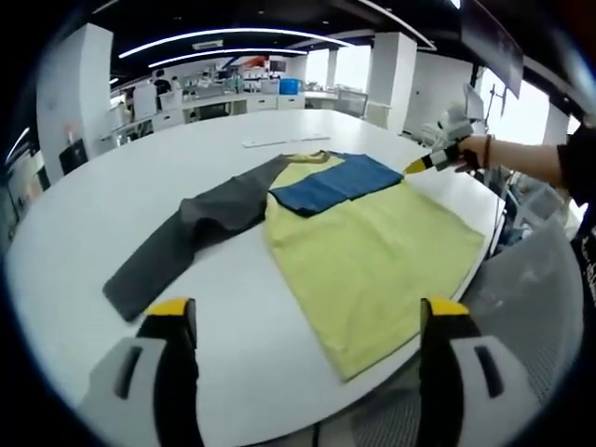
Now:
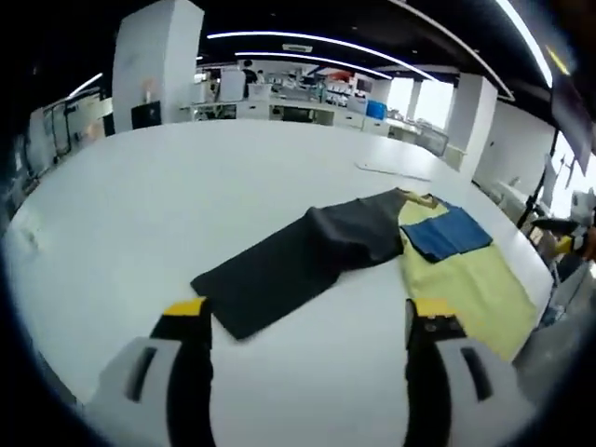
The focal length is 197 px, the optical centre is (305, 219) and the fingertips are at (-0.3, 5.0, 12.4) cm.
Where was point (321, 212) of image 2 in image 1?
[191, 201]
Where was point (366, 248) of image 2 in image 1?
[217, 220]
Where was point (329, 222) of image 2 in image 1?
[196, 207]
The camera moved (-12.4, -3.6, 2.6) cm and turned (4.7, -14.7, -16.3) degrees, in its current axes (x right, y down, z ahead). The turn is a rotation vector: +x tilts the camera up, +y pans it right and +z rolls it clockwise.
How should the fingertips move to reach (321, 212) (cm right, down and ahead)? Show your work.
In image 1: (191, 201)
Lens distortion: too large to triangulate
Depth by eye ≈ 30.7 cm
Right of the camera = (x - centre x) * depth / focal length = (321 - 305) * 30.7 / 197 = 2.5 cm
Down from the camera = (y - centre y) * depth / focal length = (212 - 219) * 30.7 / 197 = -1.1 cm
From the fingertips = (right, down, depth) - fingertips = (2.5, -1.1, 30.7) - (-0.3, 5.0, 12.4) = (2.8, -6.1, 18.3) cm
Between the fingers? no
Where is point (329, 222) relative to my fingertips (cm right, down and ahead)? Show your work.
In image 1: (196, 207)
Lens distortion: too large to triangulate
Depth by eye ≈ 28.9 cm
Right of the camera ≈ 3.4 cm
Down from the camera ≈ 0.3 cm
From the fingertips = (right, down, depth) - fingertips = (3.4, 0.3, 28.9) - (-0.3, 5.0, 12.4) = (3.7, -4.7, 16.5) cm
Between the fingers? no
